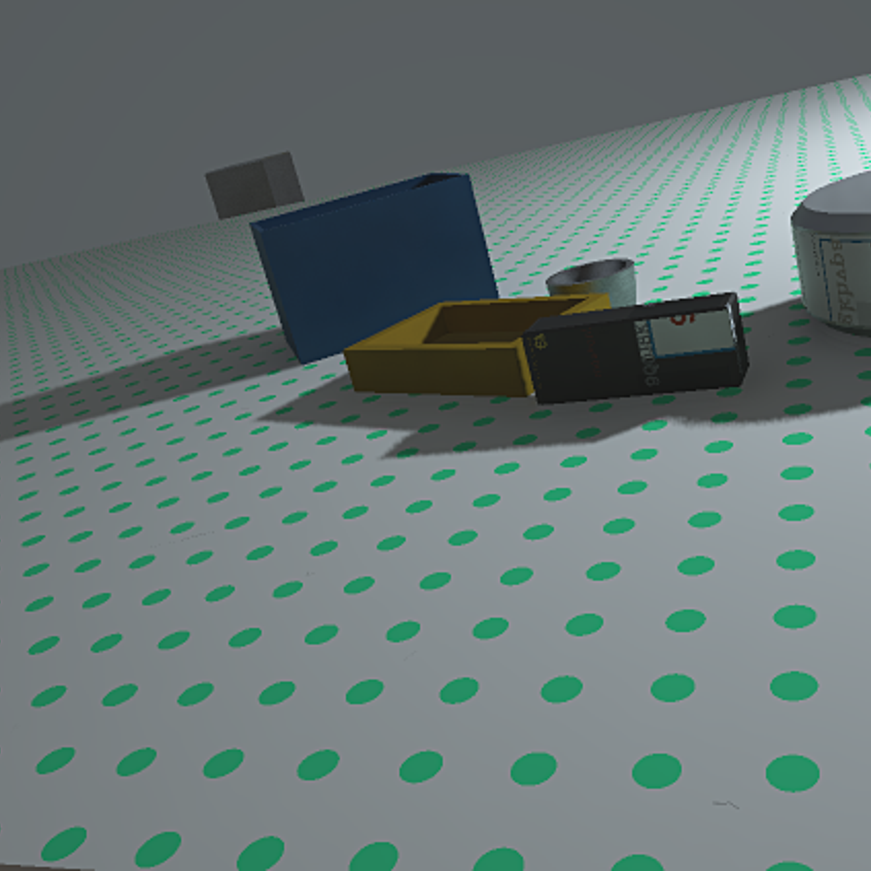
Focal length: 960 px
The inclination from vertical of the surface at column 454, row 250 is 0 degrees.
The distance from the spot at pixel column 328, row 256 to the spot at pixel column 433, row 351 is 10.5 centimeters.
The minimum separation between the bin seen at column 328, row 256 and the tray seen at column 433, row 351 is 3.6 centimeters.
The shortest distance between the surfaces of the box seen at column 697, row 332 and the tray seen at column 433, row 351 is 0.5 centimeters.
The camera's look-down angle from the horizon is 19 degrees.
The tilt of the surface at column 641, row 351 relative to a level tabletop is 90 degrees.
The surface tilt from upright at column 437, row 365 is 0 degrees.
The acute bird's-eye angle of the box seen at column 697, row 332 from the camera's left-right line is 25 degrees.
